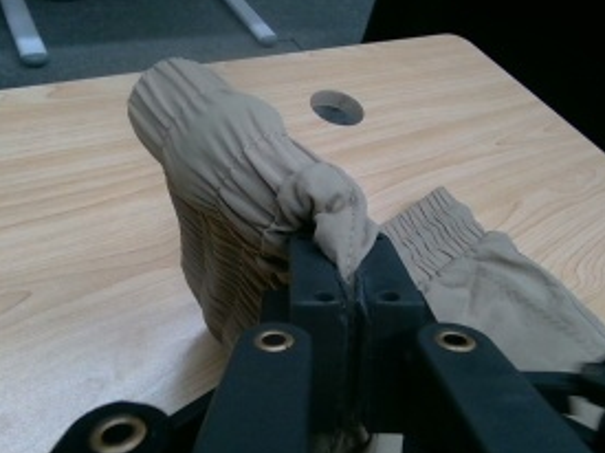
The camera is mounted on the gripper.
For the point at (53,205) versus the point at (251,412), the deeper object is the point at (53,205).
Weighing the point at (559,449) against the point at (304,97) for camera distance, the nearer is the point at (559,449).
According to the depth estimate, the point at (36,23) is 1.444m from the camera.
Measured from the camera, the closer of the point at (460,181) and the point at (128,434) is the point at (128,434).
